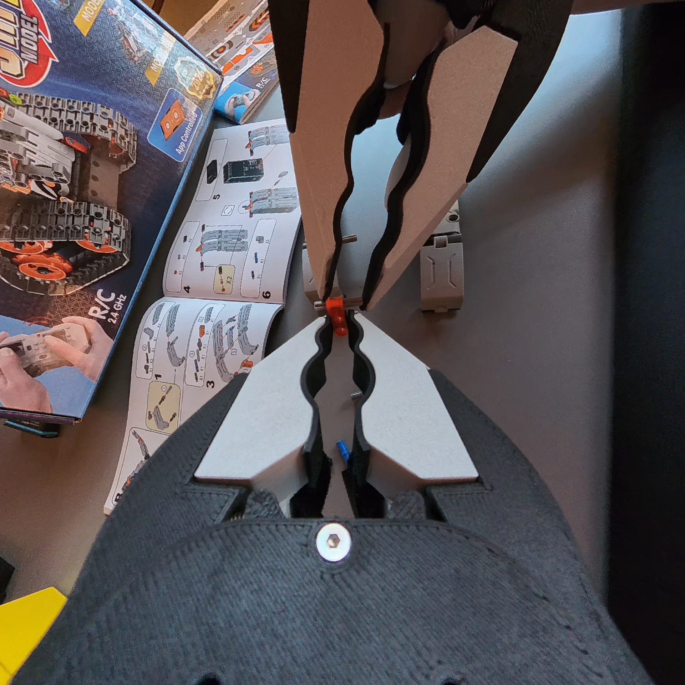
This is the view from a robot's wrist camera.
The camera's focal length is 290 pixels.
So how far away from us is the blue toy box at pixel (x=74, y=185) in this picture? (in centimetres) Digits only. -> 20.5
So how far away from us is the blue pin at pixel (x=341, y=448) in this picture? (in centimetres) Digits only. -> 18.5
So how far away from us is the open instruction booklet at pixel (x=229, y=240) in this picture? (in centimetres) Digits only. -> 24.7
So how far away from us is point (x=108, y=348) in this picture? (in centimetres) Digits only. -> 22.2
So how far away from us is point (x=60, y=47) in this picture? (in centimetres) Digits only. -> 19.7
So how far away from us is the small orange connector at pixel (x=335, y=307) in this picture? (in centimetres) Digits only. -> 13.6
